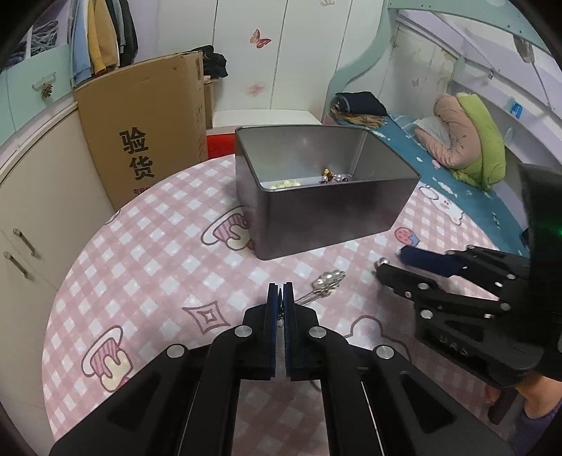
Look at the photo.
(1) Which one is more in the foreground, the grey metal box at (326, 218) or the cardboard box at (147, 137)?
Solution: the grey metal box
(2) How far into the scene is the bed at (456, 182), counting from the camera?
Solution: ~0.964 metres
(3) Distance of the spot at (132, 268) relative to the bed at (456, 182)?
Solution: ~1.467 metres
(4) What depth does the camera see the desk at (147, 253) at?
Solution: ~0.160 metres
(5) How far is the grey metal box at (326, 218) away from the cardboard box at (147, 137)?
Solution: ~0.750 metres
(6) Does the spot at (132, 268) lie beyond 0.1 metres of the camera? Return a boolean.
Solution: true
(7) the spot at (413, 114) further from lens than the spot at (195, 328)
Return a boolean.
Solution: true
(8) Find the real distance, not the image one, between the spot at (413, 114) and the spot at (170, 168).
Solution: ~1.896 metres
